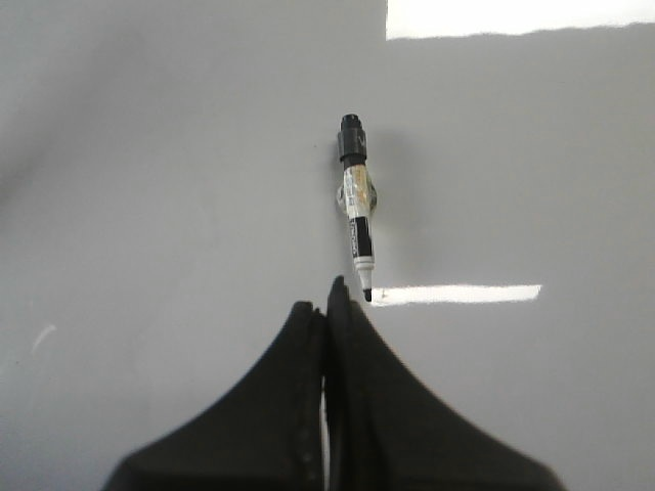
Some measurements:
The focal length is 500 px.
the depth at pixel (593, 314)?
A) 0.355 metres B) 0.042 metres C) 0.174 metres D) 0.086 metres
A
What's the z-distance of the marker located at (355, 210) from the camera?
A) 0.033 metres B) 0.073 metres C) 0.349 metres D) 0.159 metres
C
pixel (343, 27) further than 0.2 metres from cam
A) Yes B) No
A
I'd like the distance from the camera to pixel (25, 191).
A) 0.381 metres B) 0.216 metres C) 0.122 metres
A
Compute the depth of pixel (605, 214) in camera coordinates.
A) 0.371 metres B) 0.744 metres
A
Quick one: depth of pixel (147, 295)?
A) 0.062 metres B) 0.361 metres C) 0.200 metres D) 0.111 metres
B
